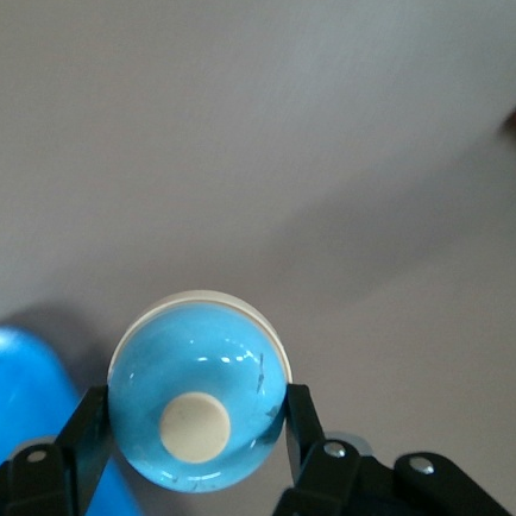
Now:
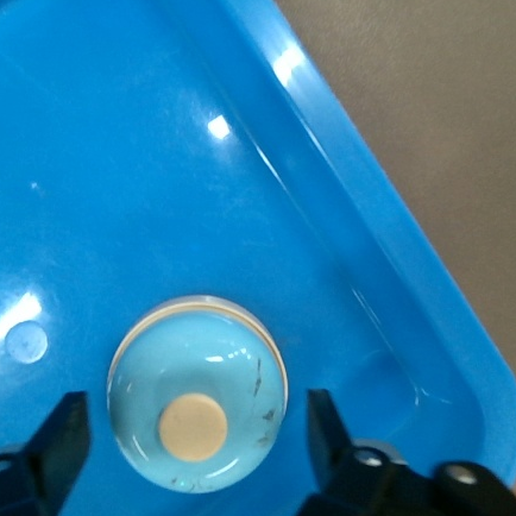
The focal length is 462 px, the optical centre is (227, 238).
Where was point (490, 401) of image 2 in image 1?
out of view
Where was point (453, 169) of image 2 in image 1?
[215, 500]
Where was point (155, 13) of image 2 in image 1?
[41, 399]
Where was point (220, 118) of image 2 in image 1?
hidden
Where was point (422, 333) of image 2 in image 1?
out of view
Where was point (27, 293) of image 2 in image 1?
out of view
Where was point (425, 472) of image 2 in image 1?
on the gripper
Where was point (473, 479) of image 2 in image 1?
on the gripper
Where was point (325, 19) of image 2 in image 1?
hidden
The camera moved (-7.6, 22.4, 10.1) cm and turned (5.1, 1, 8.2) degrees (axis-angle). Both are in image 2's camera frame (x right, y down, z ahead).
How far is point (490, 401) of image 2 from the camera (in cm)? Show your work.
Match in image 1: out of view, so can't triangulate
Depth by eye ~ 15.1 cm
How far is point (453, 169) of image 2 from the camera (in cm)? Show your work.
Match in image 1: (215, 500)
Lens distortion: small
Without the rotation = (215, 500) rotated by (-5.1, -1, -8.2) degrees = (249, 557)
Shift in y = 557 - 169 = 388 px
Pixels from centre = 557 - 238 = 319 px
Depth = (focal length * move down - pixels from centre * move ahead) / shift = (462 * 22.4 - 319 * 10.1) / 388 = (10348.8 - 3221.9) / 388 = 7126.9 / 388 = 18.4 cm
